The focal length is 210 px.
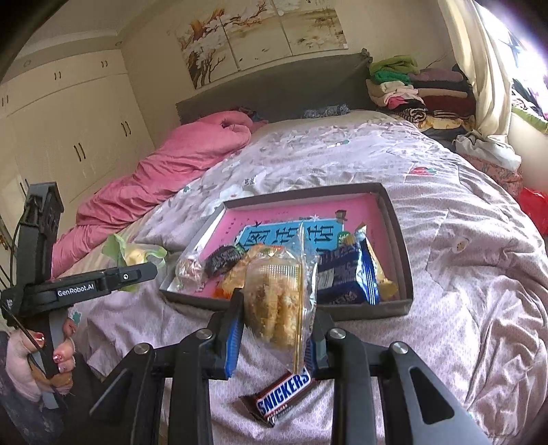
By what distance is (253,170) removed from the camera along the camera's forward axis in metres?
0.61

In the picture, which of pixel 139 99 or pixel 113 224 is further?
pixel 139 99

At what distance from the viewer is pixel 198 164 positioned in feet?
2.64

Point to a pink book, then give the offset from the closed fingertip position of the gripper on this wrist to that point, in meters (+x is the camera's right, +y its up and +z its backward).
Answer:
[271,216], offset (-0.002, 0.077, -0.239)

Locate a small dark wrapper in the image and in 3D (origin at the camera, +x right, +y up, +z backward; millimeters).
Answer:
[224, 260], at (-61, -28, -270)

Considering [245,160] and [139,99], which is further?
[139,99]

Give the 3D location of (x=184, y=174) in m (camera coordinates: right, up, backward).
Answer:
(-0.349, 0.260, -0.764)

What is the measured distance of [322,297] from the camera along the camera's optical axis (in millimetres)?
182

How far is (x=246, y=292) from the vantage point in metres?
0.11

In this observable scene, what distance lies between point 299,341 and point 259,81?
2.28m

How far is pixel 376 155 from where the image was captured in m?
0.51

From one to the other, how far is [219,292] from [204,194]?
0.41m

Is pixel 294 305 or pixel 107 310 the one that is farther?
pixel 107 310

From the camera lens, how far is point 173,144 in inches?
28.33

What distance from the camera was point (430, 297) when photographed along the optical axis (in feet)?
0.57

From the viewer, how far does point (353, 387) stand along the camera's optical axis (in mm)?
47

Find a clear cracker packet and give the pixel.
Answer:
(281,301)

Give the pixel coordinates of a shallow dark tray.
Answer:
[394,310]

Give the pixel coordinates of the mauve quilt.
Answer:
(462, 274)

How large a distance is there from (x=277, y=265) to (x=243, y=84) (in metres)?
2.31

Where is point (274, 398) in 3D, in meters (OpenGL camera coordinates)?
(0.002, -0.132, -0.138)

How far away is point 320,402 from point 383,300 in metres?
0.10
